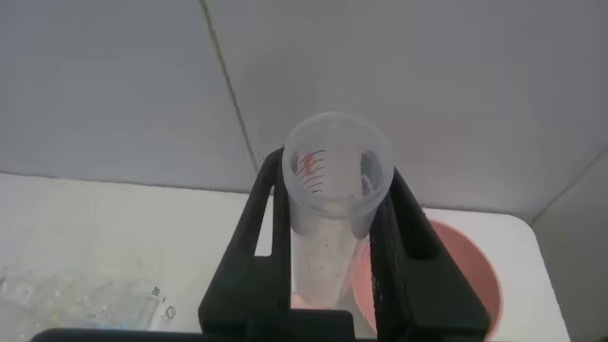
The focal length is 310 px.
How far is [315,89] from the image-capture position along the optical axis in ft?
1.056

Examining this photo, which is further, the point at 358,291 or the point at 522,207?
the point at 522,207

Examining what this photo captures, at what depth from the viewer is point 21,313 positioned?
40.9 cm

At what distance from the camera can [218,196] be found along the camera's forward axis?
1.651 ft

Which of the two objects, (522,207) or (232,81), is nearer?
(232,81)

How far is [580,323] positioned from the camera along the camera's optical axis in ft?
2.461

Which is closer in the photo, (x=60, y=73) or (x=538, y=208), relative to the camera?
(x=60, y=73)

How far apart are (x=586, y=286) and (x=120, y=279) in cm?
81.9

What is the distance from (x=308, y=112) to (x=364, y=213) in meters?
0.265

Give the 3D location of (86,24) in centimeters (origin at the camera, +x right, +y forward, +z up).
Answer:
(-21.2, 30.1, 14.8)

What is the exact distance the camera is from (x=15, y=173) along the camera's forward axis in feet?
1.874

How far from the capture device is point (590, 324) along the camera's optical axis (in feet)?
2.430

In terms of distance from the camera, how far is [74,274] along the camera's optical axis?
0.440 metres

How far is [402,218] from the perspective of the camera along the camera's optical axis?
93 mm

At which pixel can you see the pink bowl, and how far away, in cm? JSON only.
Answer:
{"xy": [480, 271], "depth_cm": 33.3}

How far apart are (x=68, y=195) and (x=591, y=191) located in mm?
789

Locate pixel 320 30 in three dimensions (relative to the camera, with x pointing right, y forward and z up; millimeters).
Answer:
(17, 271, 126)

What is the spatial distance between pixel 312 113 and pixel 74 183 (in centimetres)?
47.5
